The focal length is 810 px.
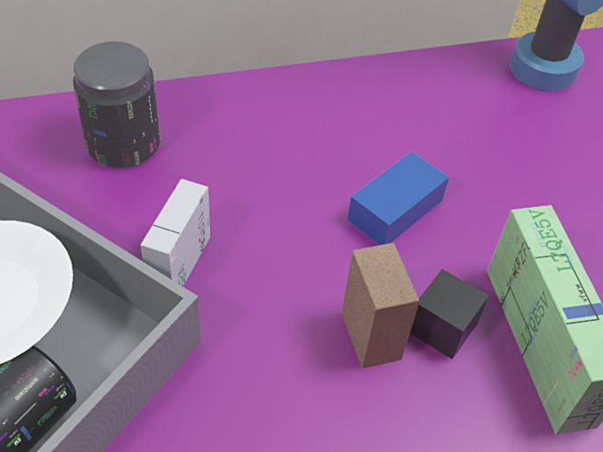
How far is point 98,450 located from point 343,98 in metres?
0.52

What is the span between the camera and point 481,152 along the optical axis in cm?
94.0

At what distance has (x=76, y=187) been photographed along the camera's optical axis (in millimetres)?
870

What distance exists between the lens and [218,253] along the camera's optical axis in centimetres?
82.5

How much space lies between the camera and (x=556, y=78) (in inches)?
39.22

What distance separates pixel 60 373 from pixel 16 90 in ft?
2.35

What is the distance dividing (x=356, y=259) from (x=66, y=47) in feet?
2.31

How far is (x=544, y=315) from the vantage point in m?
0.71

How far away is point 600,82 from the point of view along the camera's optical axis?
103.4cm

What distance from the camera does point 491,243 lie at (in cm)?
85.5

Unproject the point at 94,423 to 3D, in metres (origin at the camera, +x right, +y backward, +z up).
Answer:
(-0.166, -0.643, -0.158)

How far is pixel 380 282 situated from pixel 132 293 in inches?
9.25

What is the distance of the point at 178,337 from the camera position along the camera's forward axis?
705 millimetres

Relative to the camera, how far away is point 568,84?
1013 mm

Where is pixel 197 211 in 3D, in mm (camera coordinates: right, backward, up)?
(-99, -769, 14)

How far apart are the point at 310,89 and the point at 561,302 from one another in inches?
17.07

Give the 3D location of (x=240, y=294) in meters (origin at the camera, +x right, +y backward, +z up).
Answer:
(-0.060, -0.794, -0.067)
